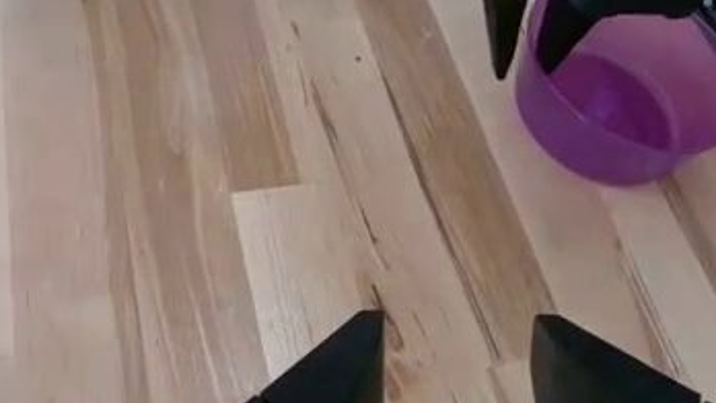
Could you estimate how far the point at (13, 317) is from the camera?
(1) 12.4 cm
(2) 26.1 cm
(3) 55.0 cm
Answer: (2)
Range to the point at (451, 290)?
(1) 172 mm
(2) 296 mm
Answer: (2)
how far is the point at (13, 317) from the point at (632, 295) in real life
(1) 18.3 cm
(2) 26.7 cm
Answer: (2)
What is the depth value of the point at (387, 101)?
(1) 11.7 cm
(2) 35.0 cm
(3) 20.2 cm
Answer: (2)
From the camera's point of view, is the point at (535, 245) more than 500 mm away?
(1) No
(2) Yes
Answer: (1)
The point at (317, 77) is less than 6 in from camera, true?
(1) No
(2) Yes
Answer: (1)
